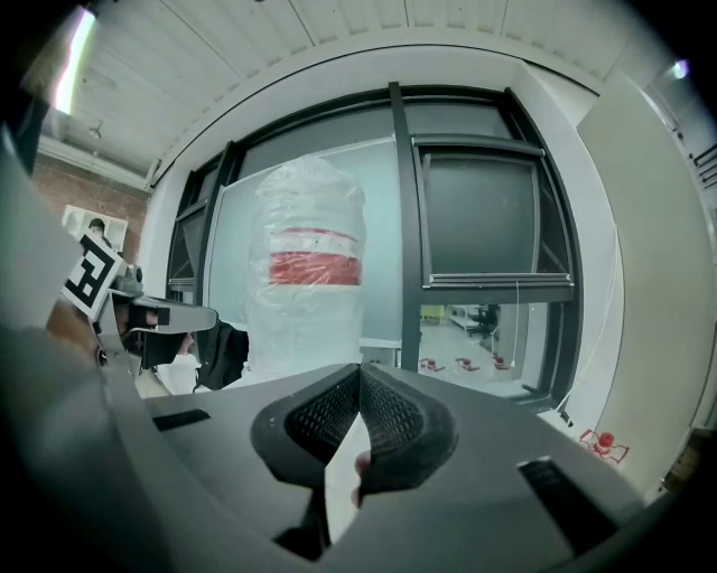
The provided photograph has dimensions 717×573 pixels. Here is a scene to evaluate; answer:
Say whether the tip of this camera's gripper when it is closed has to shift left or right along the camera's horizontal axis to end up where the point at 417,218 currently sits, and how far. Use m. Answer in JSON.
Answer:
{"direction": "right", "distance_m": 0.277}

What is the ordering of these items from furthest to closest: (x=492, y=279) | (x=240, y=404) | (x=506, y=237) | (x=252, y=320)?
(x=506, y=237)
(x=492, y=279)
(x=252, y=320)
(x=240, y=404)

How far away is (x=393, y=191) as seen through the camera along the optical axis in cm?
87.5

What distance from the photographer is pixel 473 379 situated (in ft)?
3.044

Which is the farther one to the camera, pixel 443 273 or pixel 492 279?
pixel 443 273

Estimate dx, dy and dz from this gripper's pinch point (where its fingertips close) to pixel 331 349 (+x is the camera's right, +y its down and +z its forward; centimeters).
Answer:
(-4.6, 7.3, 18.5)

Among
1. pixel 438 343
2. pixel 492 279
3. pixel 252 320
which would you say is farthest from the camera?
pixel 438 343

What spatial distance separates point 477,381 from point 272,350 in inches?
51.08

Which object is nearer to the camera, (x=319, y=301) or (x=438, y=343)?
(x=319, y=301)

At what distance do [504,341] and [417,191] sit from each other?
110.5 cm

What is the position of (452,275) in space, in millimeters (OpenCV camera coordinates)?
(413, -21, 703)

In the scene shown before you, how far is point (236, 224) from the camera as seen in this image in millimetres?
1182

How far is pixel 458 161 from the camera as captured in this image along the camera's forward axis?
2.691 feet

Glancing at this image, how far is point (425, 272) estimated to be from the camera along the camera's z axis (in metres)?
0.730

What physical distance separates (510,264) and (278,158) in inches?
75.30

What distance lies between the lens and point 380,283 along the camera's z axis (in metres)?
0.854

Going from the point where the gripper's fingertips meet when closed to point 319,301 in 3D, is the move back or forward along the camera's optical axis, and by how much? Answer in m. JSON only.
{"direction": "forward", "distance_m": 0.171}

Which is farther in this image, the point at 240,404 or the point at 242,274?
the point at 242,274

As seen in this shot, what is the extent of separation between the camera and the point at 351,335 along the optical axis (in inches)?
12.71

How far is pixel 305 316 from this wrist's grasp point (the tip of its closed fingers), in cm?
18.1

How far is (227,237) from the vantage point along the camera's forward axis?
1.202 metres

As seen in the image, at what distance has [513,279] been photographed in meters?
0.620

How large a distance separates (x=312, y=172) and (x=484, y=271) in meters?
0.933

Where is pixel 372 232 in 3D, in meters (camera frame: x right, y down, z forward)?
(0.067, -0.260, 0.886)

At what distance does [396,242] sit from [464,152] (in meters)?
0.710

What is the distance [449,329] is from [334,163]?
4.345 feet

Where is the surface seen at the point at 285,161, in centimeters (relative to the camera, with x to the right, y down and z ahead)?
(-63.4, -100.8, 118.8)
